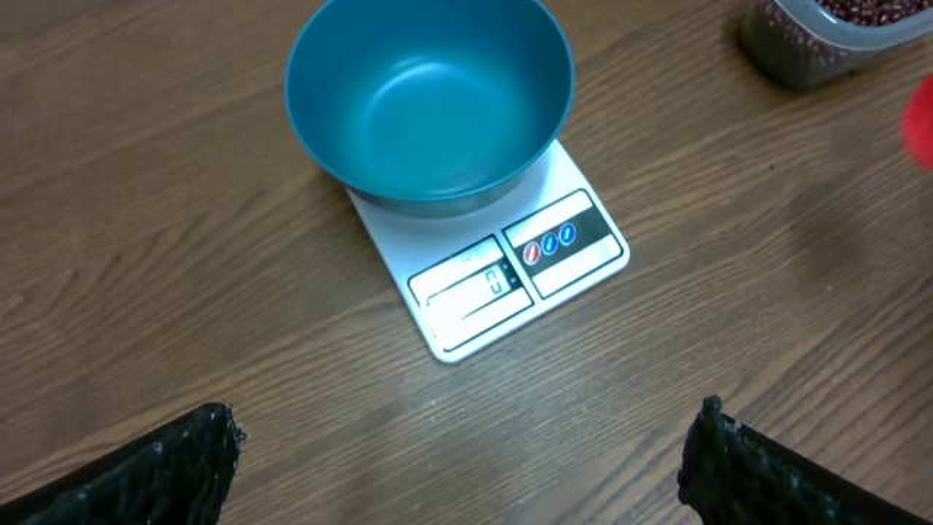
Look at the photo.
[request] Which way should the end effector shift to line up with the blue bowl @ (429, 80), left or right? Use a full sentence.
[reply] Aligning the TCP with the blue bowl @ (429, 80) requires a shift to the left.
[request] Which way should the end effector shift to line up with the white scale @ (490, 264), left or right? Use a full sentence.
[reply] Aligning the TCP with the white scale @ (490, 264) requires a shift to the right.
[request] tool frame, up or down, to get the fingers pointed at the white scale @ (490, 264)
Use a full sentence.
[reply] To aim directly at the white scale @ (490, 264), the end effector must shift, in its own frame, down.
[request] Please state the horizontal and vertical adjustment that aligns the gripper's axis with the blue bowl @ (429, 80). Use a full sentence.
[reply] The alignment correction needed for the blue bowl @ (429, 80) in the gripper frame is 0.028 m to the left and 0.040 m up.
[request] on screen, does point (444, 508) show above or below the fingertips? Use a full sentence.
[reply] Point (444, 508) appears below the fingertips in the image.
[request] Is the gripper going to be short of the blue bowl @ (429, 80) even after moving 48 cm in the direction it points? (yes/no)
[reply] No
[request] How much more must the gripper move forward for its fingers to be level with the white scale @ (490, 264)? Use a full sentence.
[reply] Moving straight along its axis, the tool tip reaches the level of the white scale @ (490, 264) after 0.215 m.
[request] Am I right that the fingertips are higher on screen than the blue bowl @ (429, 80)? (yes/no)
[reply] No.
